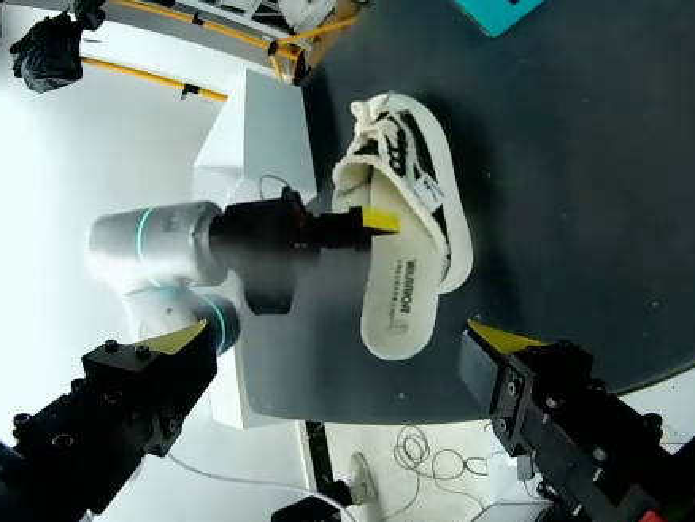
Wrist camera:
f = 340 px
<question>Along the viewing direction, how far away is pixel (x=340, y=299)?</question>
<answer>500 mm</answer>
<question>camera to the shoe @ (x=410, y=256) distance pls</question>
<answer>310 mm</answer>
<question>Tell me how far into the scene pixel (x=349, y=18) sits, measured from the camera.</question>
<answer>1743 mm</answer>
<question>From where the camera sits, does pixel (x=273, y=45) lie nearer than pixel (x=435, y=76)?</question>
<answer>no</answer>
<question>How do pixel (x=338, y=27) and pixel (x=481, y=424) compare, which is closer to the camera?</question>
<answer>pixel (x=481, y=424)</answer>
<question>distance camera pixel (x=391, y=11)</question>
<answer>451 mm</answer>
